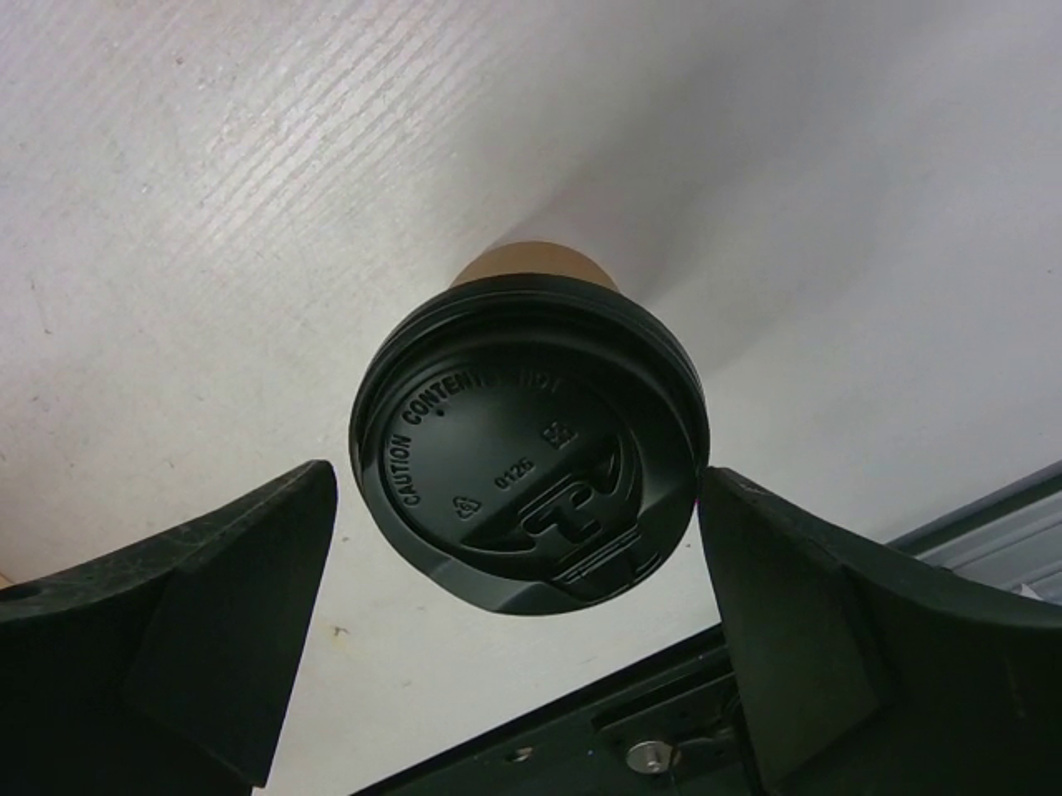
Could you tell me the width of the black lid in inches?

about 3.2 inches

